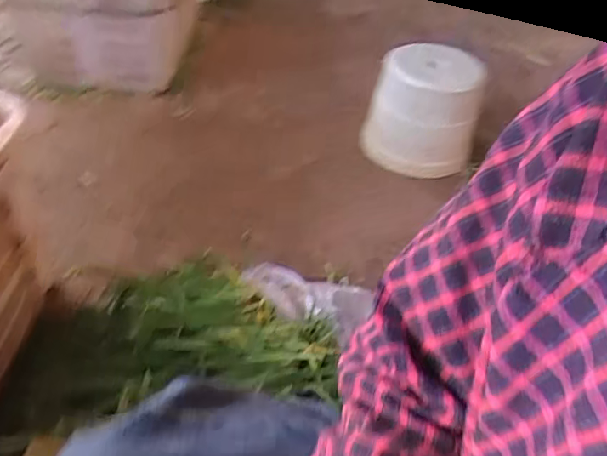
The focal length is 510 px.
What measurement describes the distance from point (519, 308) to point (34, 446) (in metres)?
0.56

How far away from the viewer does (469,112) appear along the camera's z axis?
1.18m

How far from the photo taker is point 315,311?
0.85 m

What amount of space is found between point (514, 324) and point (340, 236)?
0.89m

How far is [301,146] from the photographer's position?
3.923 feet

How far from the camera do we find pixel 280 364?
75.5cm

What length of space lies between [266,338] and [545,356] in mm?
611

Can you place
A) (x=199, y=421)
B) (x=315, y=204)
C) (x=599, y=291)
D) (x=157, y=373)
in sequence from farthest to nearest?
1. (x=315, y=204)
2. (x=157, y=373)
3. (x=199, y=421)
4. (x=599, y=291)

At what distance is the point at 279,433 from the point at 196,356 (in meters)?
0.39

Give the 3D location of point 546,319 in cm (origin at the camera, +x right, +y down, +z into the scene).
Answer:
(10.3, 3.9, 21.6)

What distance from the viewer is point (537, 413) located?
231 millimetres

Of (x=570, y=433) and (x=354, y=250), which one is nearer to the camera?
(x=570, y=433)

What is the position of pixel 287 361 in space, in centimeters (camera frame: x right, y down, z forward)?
(-2.4, 20.1, 76.4)

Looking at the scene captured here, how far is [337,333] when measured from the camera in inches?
32.28

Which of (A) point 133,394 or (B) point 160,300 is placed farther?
(B) point 160,300

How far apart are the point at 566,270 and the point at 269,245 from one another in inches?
33.69

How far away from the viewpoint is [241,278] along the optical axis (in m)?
0.86

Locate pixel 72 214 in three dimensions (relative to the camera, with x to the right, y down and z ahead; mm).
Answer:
(-462, -26, 1012)

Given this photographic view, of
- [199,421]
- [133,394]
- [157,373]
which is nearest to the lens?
[199,421]

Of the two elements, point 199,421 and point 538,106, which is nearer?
point 538,106

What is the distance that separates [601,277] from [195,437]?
10.92 inches

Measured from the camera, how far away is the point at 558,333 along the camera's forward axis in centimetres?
21.7

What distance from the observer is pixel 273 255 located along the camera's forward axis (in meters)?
1.06
